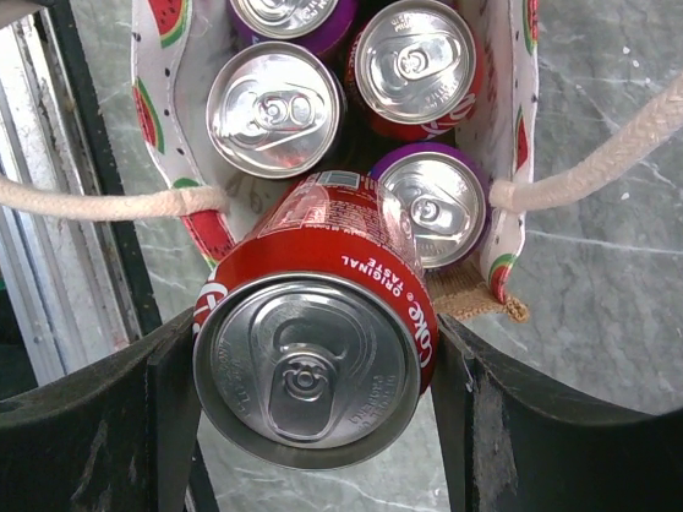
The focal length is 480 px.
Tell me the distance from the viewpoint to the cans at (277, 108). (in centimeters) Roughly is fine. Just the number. 19
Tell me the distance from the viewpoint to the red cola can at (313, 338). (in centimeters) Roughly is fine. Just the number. 12
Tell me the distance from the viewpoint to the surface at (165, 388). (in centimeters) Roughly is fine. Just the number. 10
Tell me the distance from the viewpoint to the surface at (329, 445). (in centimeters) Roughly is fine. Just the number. 12
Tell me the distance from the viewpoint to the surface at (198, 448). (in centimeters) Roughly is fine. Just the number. 39
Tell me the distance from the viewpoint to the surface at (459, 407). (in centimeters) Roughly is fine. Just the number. 11
